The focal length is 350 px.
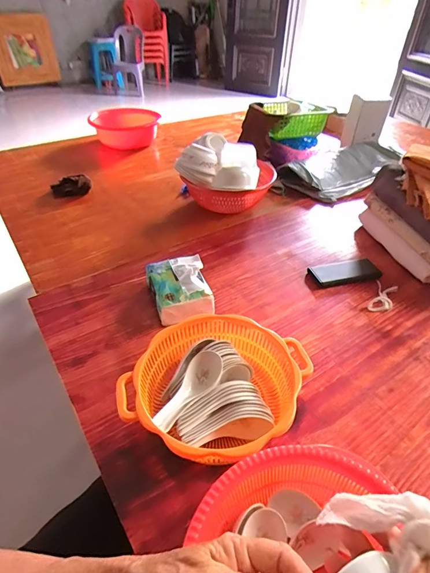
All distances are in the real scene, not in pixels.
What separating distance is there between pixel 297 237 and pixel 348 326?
312mm

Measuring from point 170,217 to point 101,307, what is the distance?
14.47 inches

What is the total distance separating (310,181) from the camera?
1.051 m

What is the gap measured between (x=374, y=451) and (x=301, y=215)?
2.164 feet

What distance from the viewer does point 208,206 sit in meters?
0.938

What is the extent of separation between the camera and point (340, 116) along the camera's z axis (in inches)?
62.93

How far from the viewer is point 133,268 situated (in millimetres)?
773

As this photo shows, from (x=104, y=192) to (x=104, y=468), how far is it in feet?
2.648

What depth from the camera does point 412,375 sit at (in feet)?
1.845

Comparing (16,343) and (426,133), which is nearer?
(16,343)

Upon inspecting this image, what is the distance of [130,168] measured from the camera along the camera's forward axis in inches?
49.52

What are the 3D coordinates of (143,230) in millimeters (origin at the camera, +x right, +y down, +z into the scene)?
(-187, -145, 900)

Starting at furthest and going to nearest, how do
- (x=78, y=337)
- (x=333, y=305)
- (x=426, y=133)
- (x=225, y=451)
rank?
(x=426, y=133) → (x=333, y=305) → (x=78, y=337) → (x=225, y=451)

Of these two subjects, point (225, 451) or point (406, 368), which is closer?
point (225, 451)

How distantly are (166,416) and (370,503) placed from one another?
25.9 cm

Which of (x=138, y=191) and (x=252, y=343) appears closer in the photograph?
(x=252, y=343)

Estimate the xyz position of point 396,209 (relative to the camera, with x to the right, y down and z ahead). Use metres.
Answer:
(0.415, -0.175, 0.789)

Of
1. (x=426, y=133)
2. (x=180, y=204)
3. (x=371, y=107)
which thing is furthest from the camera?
(x=426, y=133)

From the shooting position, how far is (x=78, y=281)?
0.741 m

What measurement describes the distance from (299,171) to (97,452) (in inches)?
37.32

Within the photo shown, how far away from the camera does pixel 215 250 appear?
0.838 m

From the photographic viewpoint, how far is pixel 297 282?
745mm

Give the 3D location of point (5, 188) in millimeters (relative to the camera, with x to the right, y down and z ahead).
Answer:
(-661, -311, 1091)
